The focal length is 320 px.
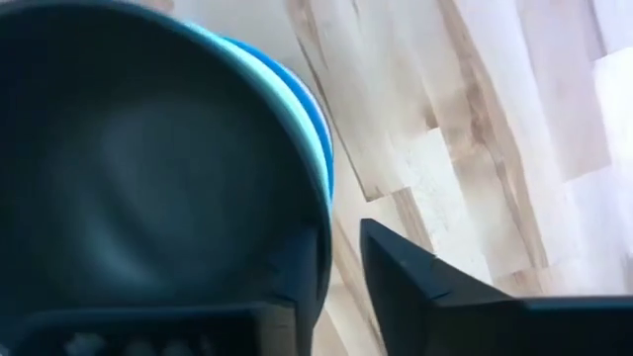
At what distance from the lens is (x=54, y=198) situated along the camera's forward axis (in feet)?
0.490

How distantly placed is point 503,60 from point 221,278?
28.3 cm

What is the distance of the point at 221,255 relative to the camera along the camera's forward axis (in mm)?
163

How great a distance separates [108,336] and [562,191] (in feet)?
1.210

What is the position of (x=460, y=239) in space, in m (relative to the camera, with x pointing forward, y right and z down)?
(0.321, 0.144, 0.063)

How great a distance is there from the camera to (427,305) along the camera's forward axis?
6.2 cm

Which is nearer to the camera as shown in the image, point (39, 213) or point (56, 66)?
point (56, 66)

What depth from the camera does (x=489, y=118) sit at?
0.289m

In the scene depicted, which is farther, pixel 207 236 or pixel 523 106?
pixel 523 106

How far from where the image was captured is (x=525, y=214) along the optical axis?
309mm

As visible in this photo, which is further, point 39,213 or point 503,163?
point 503,163

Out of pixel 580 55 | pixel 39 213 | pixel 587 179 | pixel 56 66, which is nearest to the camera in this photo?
pixel 56 66

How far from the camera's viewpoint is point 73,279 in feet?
0.490

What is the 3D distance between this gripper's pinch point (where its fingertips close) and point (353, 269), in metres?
0.244

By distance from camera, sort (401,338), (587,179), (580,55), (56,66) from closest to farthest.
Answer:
(401,338)
(56,66)
(580,55)
(587,179)

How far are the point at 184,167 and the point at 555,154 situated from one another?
0.316 m

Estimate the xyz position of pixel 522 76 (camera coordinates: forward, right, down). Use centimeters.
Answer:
(27.8, 18.0, -8.8)

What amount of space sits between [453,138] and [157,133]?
24.9cm

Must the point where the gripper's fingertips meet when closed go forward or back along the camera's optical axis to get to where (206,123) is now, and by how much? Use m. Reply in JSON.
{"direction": "forward", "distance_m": 0.037}

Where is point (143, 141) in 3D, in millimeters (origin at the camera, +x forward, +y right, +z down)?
(150, -81, -17)

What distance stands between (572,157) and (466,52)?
13.9cm

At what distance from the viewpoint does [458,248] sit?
0.324 m

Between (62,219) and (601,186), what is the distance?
41.3 centimetres

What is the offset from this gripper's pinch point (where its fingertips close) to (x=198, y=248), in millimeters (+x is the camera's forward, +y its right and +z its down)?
(53, -70, 18)

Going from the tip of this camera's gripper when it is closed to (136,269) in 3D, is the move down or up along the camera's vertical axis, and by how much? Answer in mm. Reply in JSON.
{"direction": "down", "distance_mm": 28}

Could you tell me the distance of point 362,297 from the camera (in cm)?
34.6

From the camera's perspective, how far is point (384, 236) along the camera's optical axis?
0.299 feet
